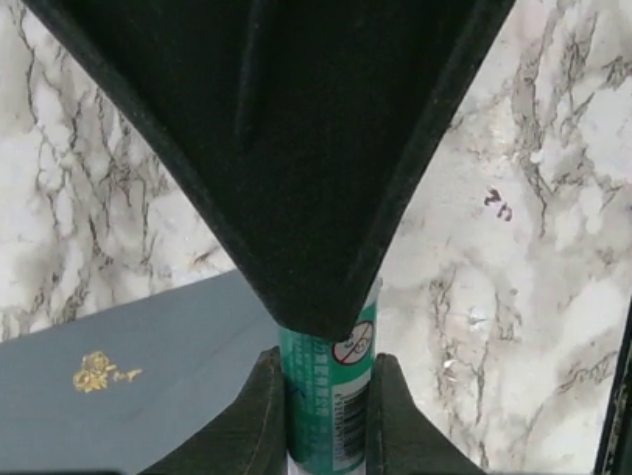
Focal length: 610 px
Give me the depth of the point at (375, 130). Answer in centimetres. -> The depth is 8.1 cm.
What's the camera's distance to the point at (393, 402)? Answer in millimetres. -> Close to 107 mm.
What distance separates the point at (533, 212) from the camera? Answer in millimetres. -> About 337 mm.
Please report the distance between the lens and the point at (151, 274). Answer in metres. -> Looks like 0.333 m.
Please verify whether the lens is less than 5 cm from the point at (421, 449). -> no
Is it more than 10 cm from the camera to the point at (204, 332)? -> yes
